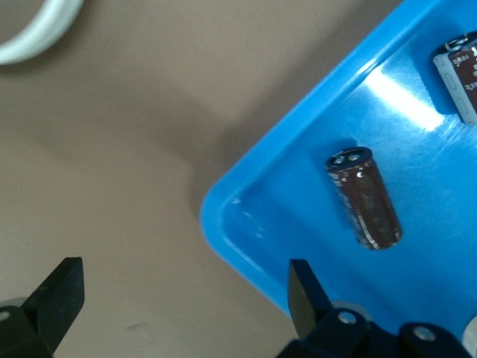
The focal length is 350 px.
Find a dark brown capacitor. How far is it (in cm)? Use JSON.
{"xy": [353, 171], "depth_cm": 20.9}
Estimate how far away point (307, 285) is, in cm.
12.4
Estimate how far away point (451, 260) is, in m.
0.246
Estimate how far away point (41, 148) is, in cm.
26.2
